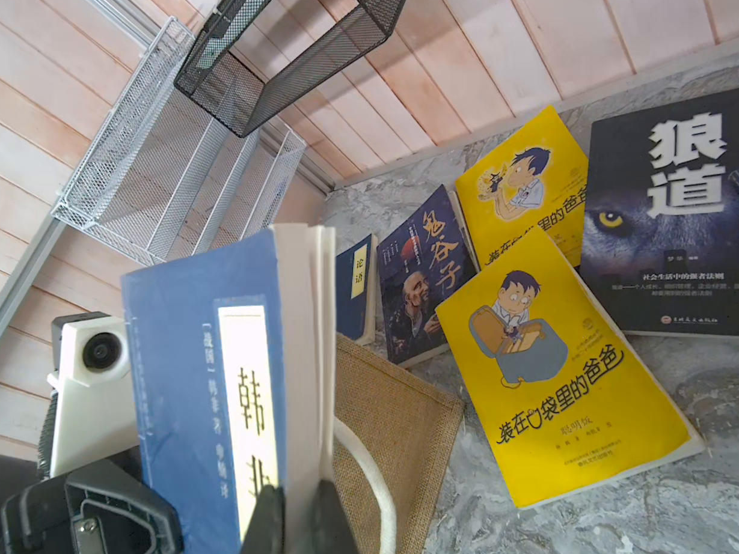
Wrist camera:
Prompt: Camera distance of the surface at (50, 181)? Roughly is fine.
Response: 23 in

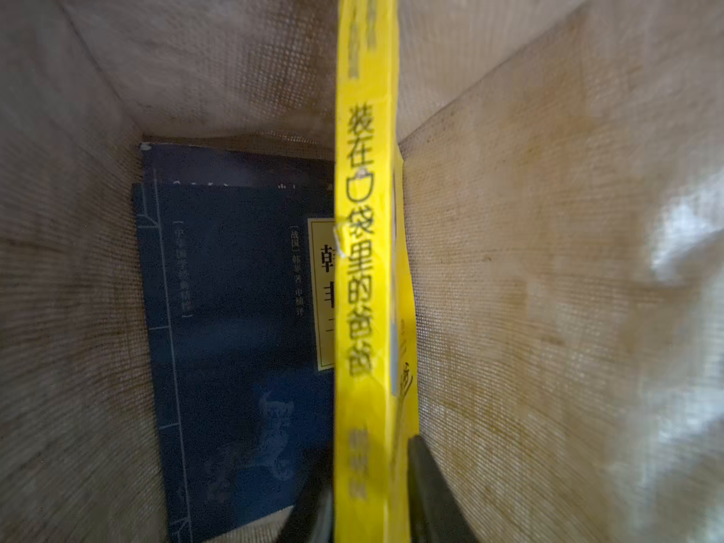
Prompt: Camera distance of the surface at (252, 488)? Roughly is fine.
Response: 7 in

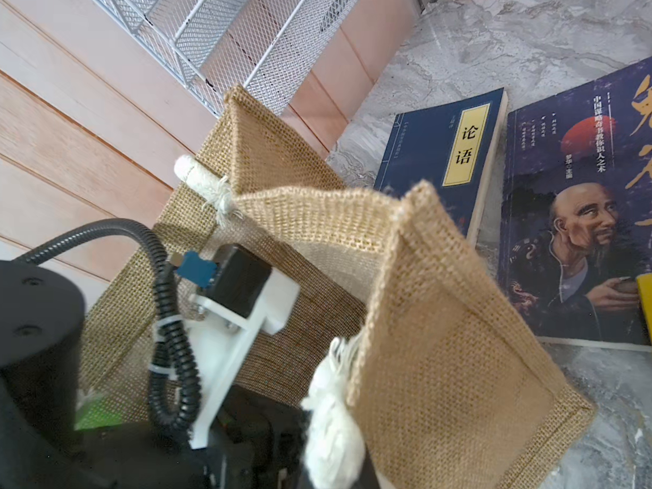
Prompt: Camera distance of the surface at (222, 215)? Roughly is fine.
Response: 7 in

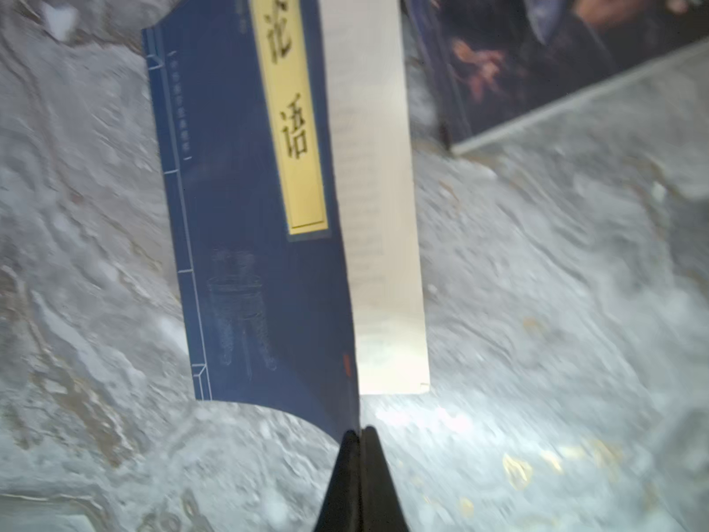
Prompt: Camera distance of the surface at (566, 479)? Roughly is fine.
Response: 6 in

